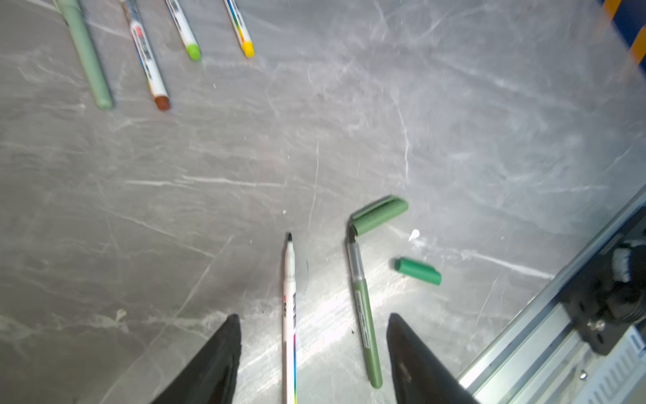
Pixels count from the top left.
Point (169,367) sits 16.2 cm from the camera.
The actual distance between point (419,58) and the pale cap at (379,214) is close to 17.6 cm.
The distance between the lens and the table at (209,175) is 18.7 cm.
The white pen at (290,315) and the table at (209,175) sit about 12.4 cm from each other.
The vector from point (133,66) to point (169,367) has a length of 22.3 cm.
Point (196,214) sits 18.1 cm from the camera.
